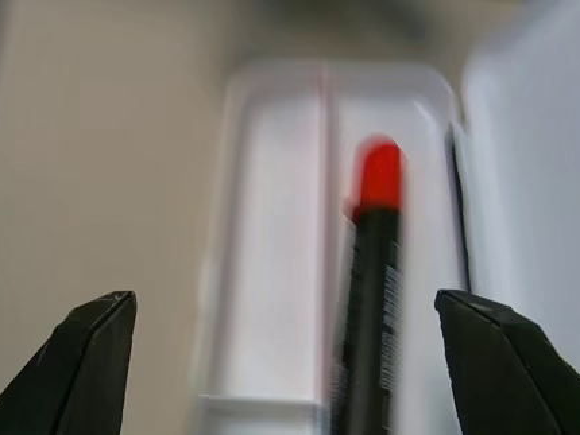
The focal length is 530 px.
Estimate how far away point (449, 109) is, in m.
0.206
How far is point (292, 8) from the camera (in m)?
0.245
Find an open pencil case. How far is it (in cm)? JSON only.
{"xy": [271, 265], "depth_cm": 18.5}
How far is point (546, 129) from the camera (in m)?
0.165
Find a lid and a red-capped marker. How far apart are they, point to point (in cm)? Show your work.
Lid: pixel (577, 226), depth ~ 14.7 cm
Red-capped marker: pixel (368, 322), depth ~ 16.2 cm
Offset across the image ~ 6.2 cm
Depth offset = 16.2 - 14.7 = 1.5 cm
Straight-line distance = sqrt(offset across the image**2 + depth offset**2) = sqrt(6.2**2 + 1.5**2) = 6.4 cm
